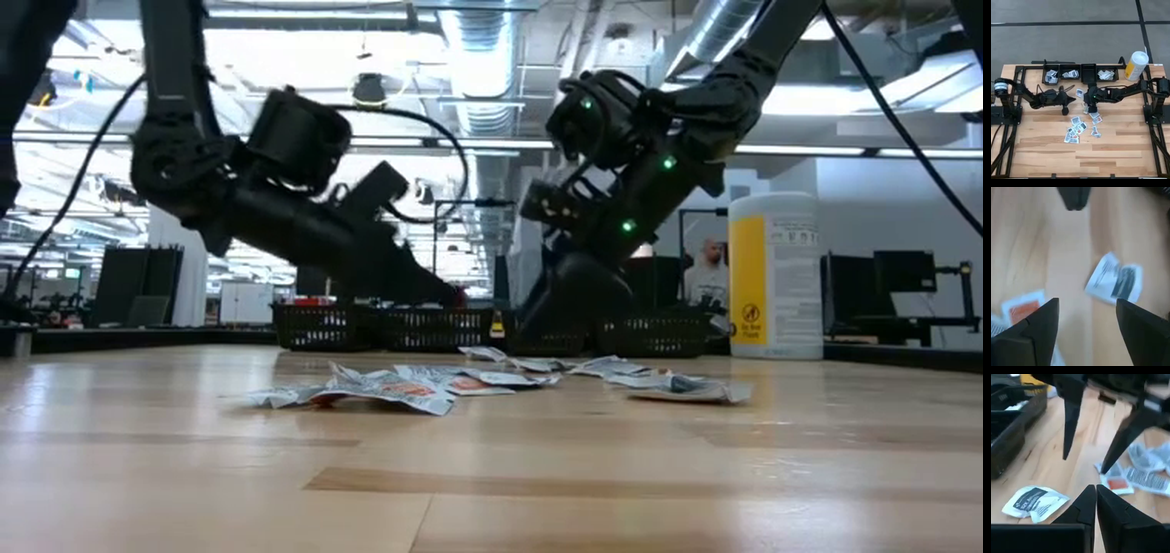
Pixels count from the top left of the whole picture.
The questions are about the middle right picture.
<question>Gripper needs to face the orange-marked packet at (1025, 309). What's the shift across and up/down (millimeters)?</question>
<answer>left: 46 / down: 10</answer>
